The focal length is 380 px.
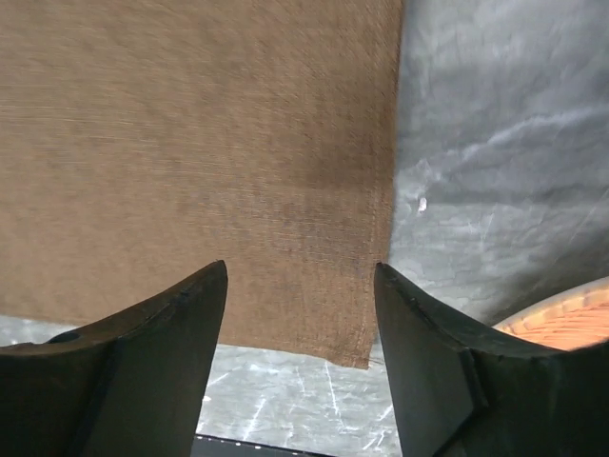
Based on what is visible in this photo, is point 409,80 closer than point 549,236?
Yes

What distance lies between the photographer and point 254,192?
187 millimetres

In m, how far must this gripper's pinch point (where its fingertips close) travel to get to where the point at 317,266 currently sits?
0.059

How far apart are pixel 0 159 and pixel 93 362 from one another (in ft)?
0.668

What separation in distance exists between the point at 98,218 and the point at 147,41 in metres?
0.110

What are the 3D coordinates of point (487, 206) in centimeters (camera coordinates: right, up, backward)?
(7.9, 0.9, -16.7)

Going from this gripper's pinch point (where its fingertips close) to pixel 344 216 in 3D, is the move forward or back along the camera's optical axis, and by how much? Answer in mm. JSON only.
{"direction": "forward", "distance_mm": 36}

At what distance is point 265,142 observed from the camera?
169 millimetres

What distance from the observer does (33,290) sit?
26.9 cm

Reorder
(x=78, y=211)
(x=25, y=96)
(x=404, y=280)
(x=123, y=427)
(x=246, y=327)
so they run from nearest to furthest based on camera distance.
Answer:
(x=123, y=427), (x=404, y=280), (x=25, y=96), (x=78, y=211), (x=246, y=327)

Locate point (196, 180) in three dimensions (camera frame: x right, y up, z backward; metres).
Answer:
(-0.058, 0.023, -0.189)

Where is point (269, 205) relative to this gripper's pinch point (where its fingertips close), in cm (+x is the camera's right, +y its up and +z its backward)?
(-1.6, 2.9, -4.0)

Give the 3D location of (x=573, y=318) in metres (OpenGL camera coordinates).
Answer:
(0.108, -0.038, -0.153)

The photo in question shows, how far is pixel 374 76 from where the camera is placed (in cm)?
14.4

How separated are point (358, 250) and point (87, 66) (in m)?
0.153

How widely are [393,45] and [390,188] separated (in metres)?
0.061

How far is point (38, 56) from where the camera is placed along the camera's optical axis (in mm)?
165

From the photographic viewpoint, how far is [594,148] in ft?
0.472

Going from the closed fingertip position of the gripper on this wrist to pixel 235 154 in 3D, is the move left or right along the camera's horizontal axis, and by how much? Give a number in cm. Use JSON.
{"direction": "left", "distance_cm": 3.1}

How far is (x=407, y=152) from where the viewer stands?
0.524 ft

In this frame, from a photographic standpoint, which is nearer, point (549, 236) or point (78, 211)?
point (549, 236)

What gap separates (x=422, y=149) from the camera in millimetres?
157

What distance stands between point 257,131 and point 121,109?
6.6 cm

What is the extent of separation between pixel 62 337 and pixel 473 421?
0.082 meters

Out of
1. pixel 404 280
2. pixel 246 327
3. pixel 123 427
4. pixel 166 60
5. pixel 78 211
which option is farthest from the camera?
pixel 246 327

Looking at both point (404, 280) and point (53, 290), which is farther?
point (53, 290)

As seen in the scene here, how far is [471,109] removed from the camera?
5.69 inches
